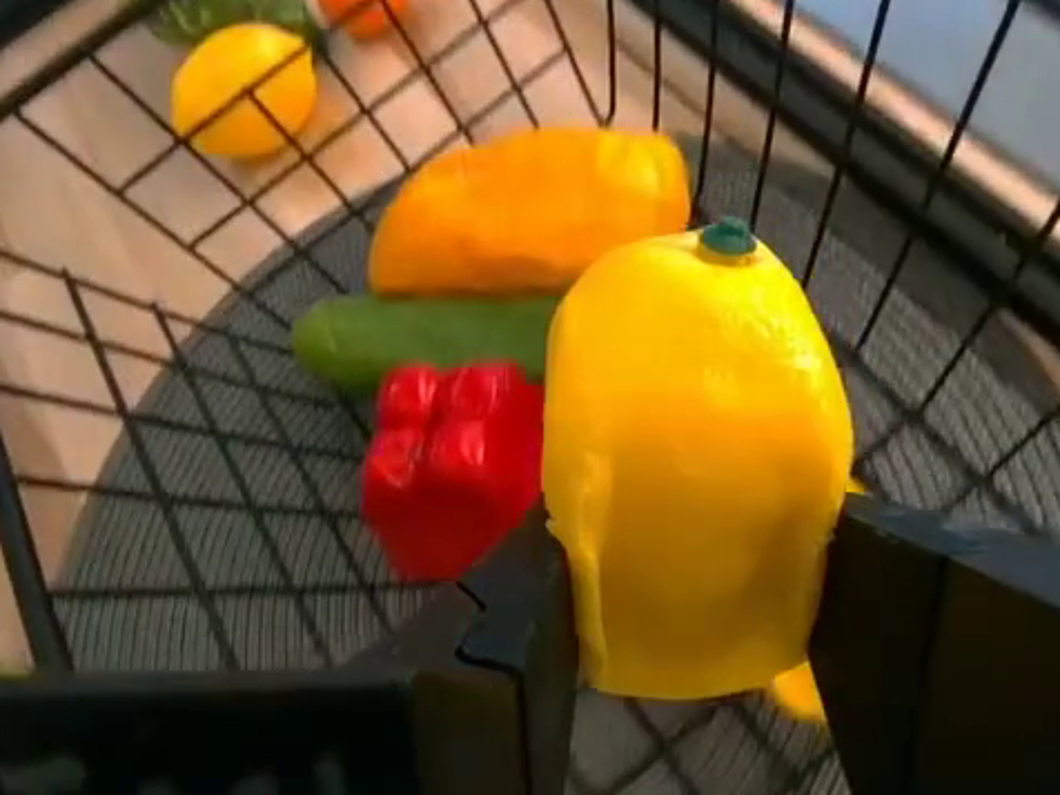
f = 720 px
Jaw opening for the lemon at 698,435 (millimeters)? No need to be exact. 37
Determine the distance from the cucumber at 366,335 to the lemon at 698,435. In millimeters, please. No need to be exact. 192
Compute the real length of the lemon at 698,435. In millimeters, please. No need to be exact. 59
